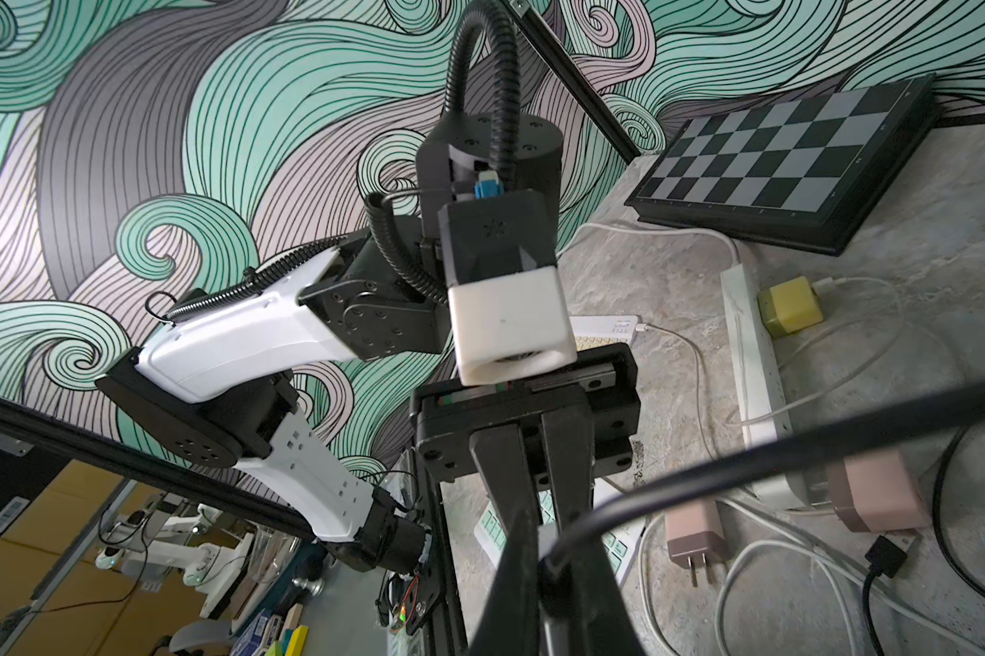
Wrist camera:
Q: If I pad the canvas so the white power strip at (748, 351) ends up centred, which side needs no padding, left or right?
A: left
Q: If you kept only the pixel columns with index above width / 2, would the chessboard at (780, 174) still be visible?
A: yes
